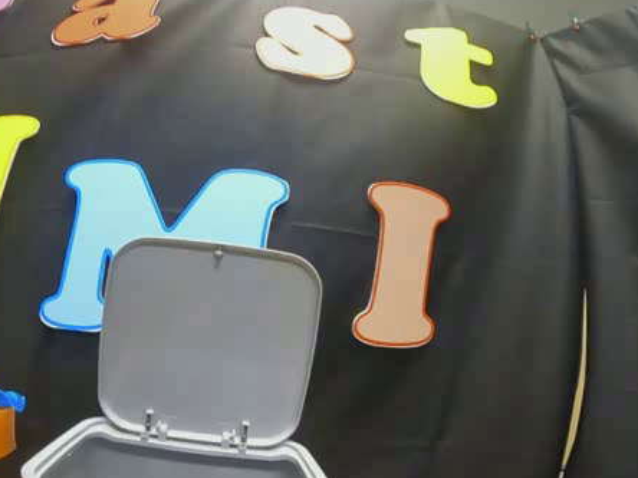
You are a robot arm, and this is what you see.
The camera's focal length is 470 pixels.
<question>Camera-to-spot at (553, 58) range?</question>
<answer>Along the camera's viewing axis, the spot at (553, 58) is 91.7 centimetres out.</answer>
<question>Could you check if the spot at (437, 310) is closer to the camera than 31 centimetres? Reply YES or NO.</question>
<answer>NO</answer>
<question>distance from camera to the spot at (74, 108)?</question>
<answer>The scene depth at the spot at (74, 108) is 66.4 centimetres.</answer>
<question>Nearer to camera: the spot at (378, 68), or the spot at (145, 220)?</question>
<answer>Comparing the spot at (378, 68) and the spot at (145, 220), the smaller distance from the camera belongs to the spot at (145, 220).</answer>
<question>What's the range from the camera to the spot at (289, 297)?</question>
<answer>Along the camera's viewing axis, the spot at (289, 297) is 39.3 centimetres out.</answer>
